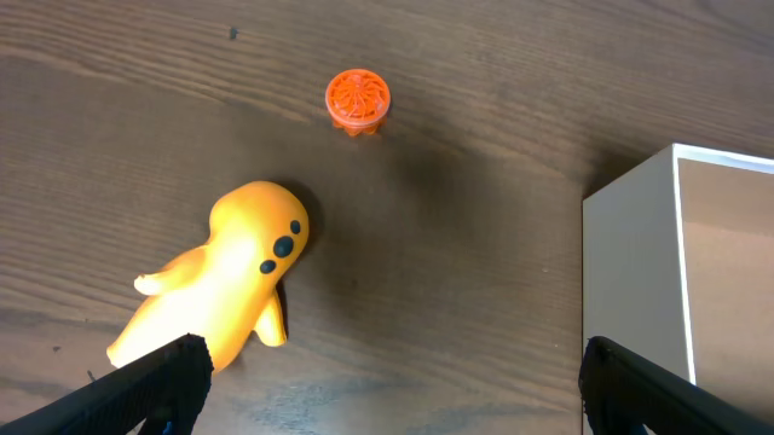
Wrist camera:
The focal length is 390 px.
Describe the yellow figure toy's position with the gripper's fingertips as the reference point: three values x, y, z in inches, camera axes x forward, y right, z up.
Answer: (5.1, -3.9, -0.5)
